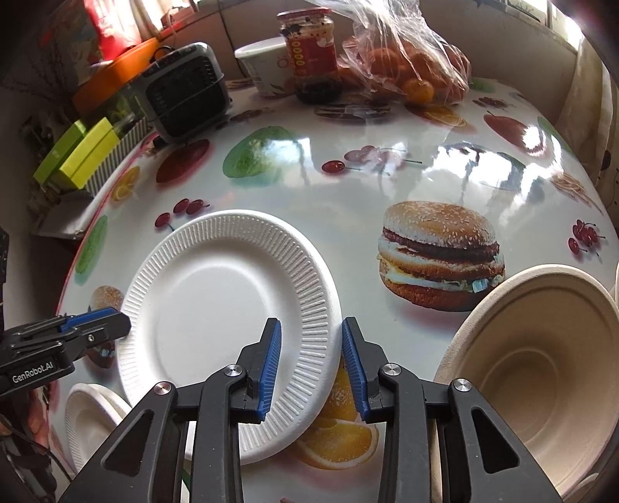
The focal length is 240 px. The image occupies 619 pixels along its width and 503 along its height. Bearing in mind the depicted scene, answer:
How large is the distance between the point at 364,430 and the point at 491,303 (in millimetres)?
90

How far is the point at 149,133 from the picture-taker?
0.396m

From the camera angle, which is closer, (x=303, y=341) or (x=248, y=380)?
(x=248, y=380)

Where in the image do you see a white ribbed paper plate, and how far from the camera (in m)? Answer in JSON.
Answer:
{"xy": [220, 302], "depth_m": 0.152}

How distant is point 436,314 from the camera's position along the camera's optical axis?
0.124 metres

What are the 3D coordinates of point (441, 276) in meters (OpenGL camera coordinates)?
(0.083, -0.008, -0.133)

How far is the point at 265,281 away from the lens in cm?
15.1

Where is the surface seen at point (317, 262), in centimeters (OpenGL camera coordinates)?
(0.5, 0.0, -13.7)

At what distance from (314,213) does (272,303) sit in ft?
0.240

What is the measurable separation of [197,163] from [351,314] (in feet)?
0.784

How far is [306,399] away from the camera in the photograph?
106 mm

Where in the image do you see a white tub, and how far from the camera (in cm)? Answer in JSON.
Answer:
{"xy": [263, 65], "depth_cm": 24.4}

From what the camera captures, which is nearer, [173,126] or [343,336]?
[343,336]

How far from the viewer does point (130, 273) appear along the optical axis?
0.610 ft

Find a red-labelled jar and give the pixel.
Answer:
(309, 50)

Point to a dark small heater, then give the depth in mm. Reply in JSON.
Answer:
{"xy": [181, 92], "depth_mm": 217}

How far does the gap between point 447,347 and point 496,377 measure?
0.135 ft

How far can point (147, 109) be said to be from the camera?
20.9cm

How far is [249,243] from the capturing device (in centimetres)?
16.0

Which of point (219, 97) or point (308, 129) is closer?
point (308, 129)

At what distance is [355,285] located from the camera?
142 millimetres
